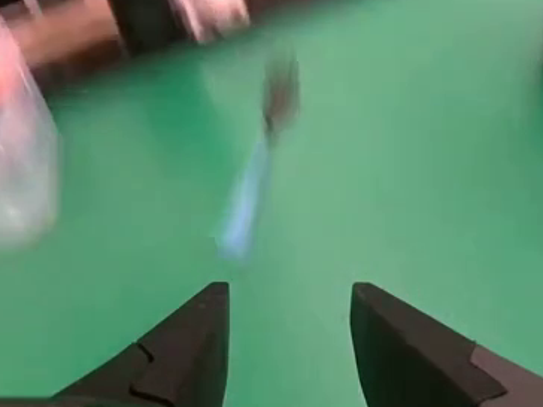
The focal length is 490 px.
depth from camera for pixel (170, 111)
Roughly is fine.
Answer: 37 cm.
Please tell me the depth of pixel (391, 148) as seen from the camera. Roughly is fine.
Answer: 31 cm.
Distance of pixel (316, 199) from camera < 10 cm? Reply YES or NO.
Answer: NO.
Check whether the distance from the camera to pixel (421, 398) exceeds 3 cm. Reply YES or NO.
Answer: YES.
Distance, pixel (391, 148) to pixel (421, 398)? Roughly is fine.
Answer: 25 cm.
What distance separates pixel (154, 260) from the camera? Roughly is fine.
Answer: 29 cm.
